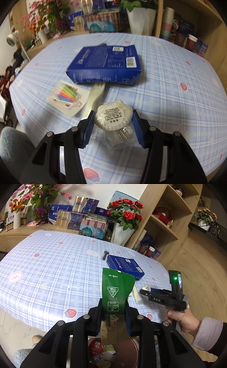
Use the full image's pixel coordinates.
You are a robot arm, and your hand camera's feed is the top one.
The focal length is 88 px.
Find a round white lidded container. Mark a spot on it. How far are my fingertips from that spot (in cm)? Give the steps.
Where the fingertips would meet: pixel (114, 114), depth: about 12.9 cm
Round white lidded container: pixel (113, 115), depth: about 10.6 cm
Forward = object depth - fingertip depth = 10.6 - 12.9 = -2.3 cm
Right of the fingertips: about -0.1 cm
Down from the fingertips: about -0.6 cm
Straight-line distance = sqrt(forward^2 + right^2 + down^2) = sqrt((-2.3)^2 + (-0.1)^2 + (-0.6)^2) = 2.4 cm
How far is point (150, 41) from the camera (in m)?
0.330
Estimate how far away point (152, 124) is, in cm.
13.2
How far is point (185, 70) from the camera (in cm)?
20.9
